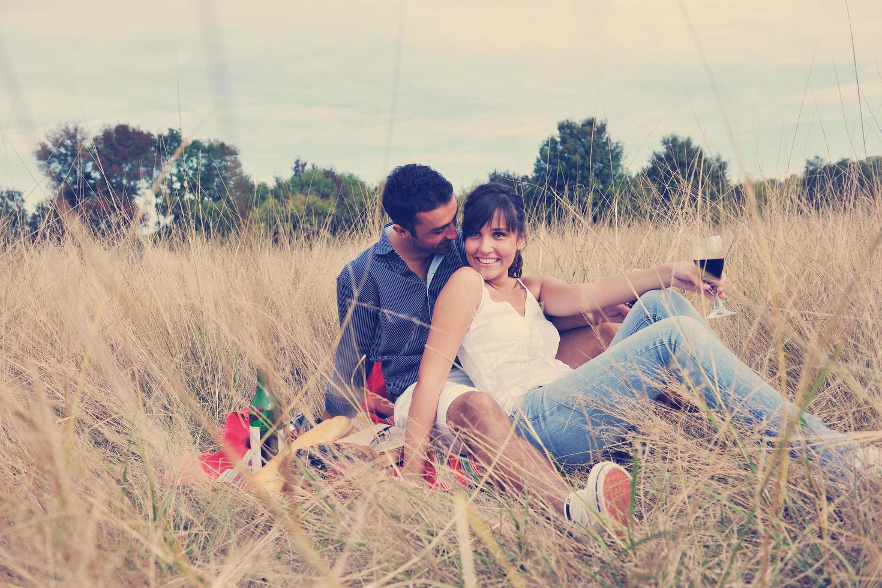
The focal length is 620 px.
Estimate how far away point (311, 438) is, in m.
2.238
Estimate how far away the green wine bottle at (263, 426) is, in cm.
237.9
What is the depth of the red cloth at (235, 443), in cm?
246.5
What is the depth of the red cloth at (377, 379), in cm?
270.5
